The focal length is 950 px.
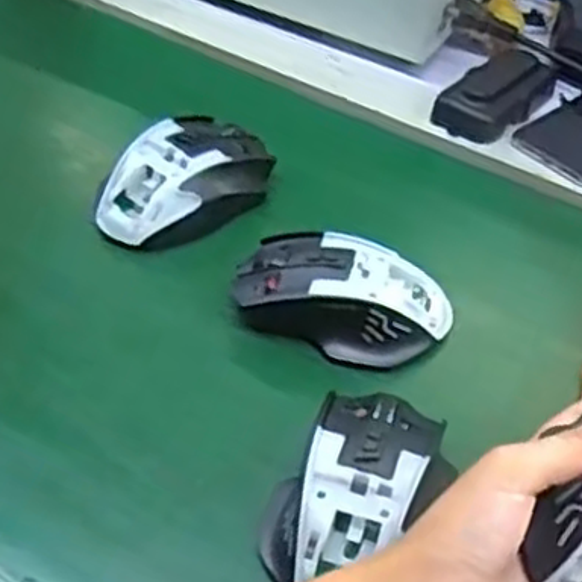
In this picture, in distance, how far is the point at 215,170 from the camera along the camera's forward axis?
56.1 cm

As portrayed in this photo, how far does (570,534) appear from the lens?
33.8 cm

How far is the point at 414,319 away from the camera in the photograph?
0.497m

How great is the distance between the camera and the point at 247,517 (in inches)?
16.93

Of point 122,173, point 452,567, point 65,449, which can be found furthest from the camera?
point 122,173

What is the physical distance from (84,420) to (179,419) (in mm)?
46

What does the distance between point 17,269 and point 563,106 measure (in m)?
0.403

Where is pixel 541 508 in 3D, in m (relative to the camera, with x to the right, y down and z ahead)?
(0.092, 0.080, 0.343)

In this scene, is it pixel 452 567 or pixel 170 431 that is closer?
pixel 452 567

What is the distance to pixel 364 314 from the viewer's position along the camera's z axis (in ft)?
1.622

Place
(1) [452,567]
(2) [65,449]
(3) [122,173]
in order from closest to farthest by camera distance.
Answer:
(1) [452,567] → (2) [65,449] → (3) [122,173]

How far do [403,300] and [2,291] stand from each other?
218 mm

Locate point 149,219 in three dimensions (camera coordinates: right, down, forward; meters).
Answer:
(-0.081, -0.041, 0.550)

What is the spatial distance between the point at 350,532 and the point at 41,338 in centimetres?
20.4

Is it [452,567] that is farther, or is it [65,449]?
[65,449]

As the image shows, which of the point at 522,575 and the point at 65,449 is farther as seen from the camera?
the point at 65,449

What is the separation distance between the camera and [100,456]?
452 mm

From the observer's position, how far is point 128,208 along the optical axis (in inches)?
22.42

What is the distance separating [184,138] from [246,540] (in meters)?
0.258

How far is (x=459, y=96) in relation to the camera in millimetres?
652

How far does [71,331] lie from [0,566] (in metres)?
0.142

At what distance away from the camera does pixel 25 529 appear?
41.7cm

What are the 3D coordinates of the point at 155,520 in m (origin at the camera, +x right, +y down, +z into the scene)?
(-0.060, 0.102, 0.427)
